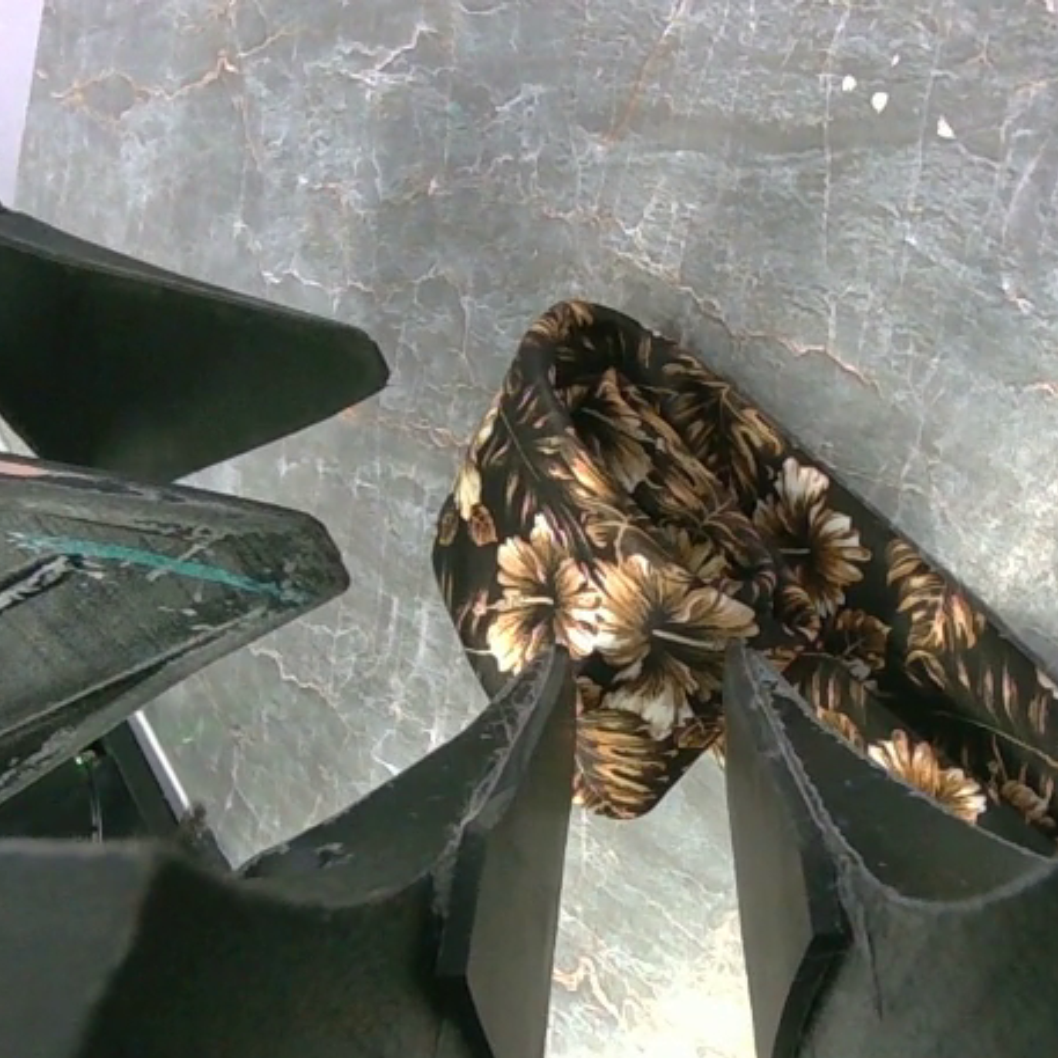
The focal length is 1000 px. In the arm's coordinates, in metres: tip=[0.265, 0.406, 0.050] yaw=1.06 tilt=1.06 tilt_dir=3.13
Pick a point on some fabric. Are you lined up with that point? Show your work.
Fabric: pixel (651, 533)
Spot straight below the gripper: (646, 671)
Error right in the picture ≈ 0.002 m
Error up in the picture ≈ 0.021 m
Picture right, in the arm's axes = (cos(yaw), sin(yaw)) = (cos(1.06), sin(1.06)) = (0.489, 0.872)
Picture up, in the arm's axes = (-sin(yaw), cos(yaw)) = (-0.872, 0.489)
Move = error right * picture right + error up * picture up = 0.002 * (0.489, 0.872) + 0.021 * (-0.872, 0.489) = (-0.017, 0.012) m
Target = tip + move = (0.265, 0.406) + (-0.017, 0.012) = (0.248, 0.418) m
Distance to move = sqrt((-0.017)^2 + 0.012^2) = 0.021 m
Lined up (within 0.02 m)? 0.021 >= 0.02, so no
